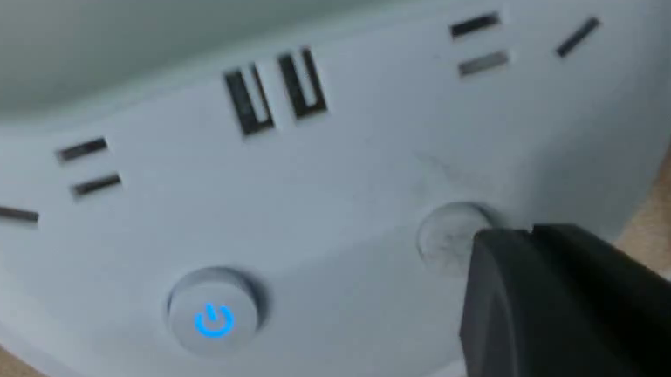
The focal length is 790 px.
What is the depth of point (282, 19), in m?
0.07
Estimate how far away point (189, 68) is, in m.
0.07
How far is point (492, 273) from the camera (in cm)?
10.6
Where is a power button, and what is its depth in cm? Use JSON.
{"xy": [213, 305], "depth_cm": 13.4}
